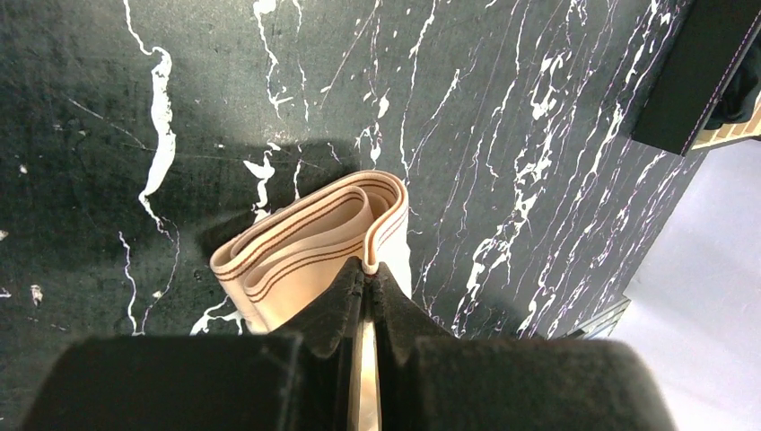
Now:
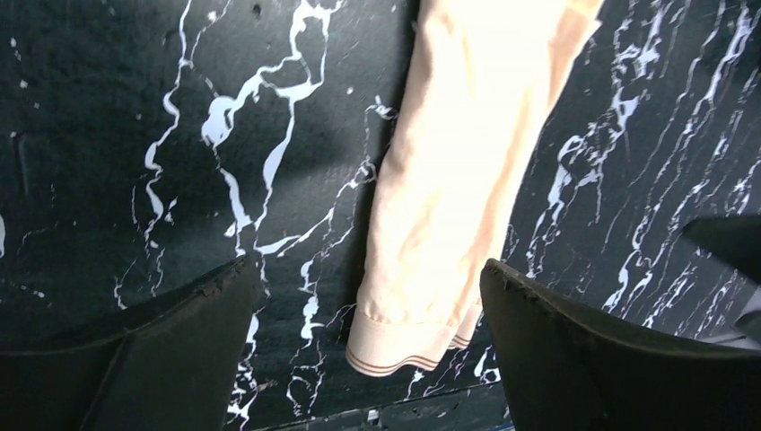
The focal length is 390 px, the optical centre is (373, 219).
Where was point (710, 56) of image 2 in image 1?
[593, 144]
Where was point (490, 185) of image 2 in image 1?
hidden
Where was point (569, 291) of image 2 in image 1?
[488, 333]
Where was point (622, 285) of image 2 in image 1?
[532, 311]
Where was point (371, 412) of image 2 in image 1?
out of view
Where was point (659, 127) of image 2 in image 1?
[555, 205]
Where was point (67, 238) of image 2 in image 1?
out of view
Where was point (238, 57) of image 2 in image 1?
[187, 311]
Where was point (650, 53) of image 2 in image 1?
[544, 162]
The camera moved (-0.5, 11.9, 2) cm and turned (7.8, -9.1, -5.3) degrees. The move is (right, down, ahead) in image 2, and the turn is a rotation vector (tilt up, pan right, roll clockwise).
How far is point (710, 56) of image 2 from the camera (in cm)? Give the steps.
In image 1: (593, 144)
Lens distortion: small
Without the rotation = (593, 144) rotated by (-7.8, 9.1, 5.3) degrees = (684, 218)
Parallax in y = 218 - 56 = 162 px
Pixels from centre = 218 - 219 = -1 px
Depth = (focal length * move down - pixels from centre * move ahead) / parallax = (390 * 11.9 - (-1) * 2) / 162 = (4641 - (-2)) / 162 = 4643 / 162 = 28.7 cm
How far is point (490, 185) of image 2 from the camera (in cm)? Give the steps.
In image 1: hidden, so can't triangulate
Depth ≈ 21.7 cm
